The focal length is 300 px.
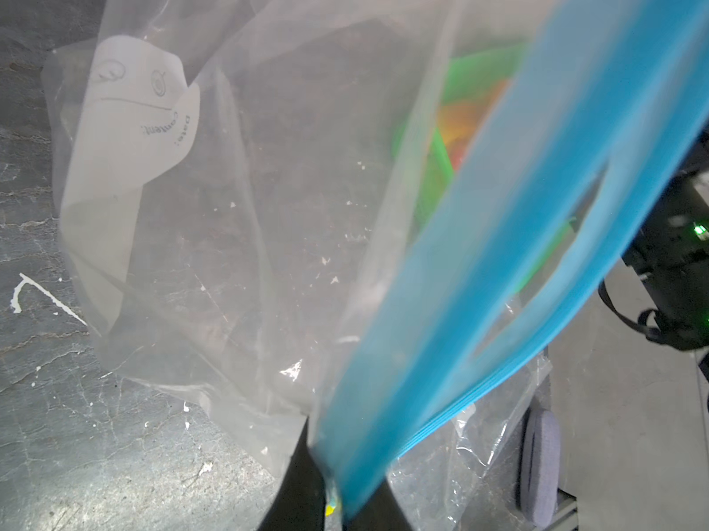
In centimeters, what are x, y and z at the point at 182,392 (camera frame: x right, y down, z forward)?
(-14.5, 10.0, 24.4)

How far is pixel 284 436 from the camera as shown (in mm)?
288

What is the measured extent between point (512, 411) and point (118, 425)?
21.46 inches

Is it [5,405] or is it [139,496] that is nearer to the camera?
[5,405]

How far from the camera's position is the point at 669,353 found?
548 millimetres

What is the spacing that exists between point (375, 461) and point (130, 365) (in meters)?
0.237

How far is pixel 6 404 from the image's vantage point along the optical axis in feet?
0.605

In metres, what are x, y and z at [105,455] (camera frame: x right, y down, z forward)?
(-0.185, 0.132, 0.213)

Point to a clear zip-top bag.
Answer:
[277, 229]

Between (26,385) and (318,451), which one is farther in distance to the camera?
(26,385)

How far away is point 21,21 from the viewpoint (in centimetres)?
19.6

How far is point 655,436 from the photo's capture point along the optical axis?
1.820ft

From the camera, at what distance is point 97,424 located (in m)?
0.211

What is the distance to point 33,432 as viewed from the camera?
0.628 feet

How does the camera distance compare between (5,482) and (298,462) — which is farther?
(5,482)

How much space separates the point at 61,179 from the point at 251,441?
0.834 feet

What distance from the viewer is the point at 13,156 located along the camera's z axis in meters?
0.191

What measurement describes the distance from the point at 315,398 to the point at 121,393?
163 millimetres
